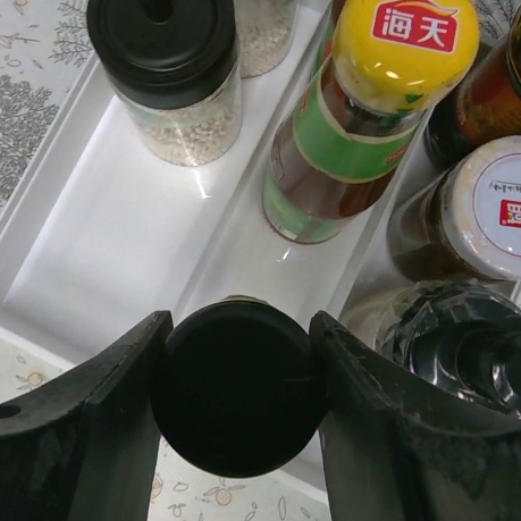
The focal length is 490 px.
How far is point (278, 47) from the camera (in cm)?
29.3
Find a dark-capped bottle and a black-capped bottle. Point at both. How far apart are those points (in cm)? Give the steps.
Dark-capped bottle: pixel (482, 351), depth ~ 16.2 cm
Black-capped bottle: pixel (238, 391), depth ~ 11.4 cm
Gap across the image ~ 8.1 cm
Depth gap = 16.2 - 11.4 = 4.8 cm
Total distance = sqrt(gap across the image**2 + depth gap**2) = sqrt(8.1**2 + 4.8**2) = 9.4 cm
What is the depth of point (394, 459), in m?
0.065
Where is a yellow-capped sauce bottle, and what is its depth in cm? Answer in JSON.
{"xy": [403, 40], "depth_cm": 11.1}
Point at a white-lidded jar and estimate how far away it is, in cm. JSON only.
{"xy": [519, 209], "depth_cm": 20.3}
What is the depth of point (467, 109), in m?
0.250
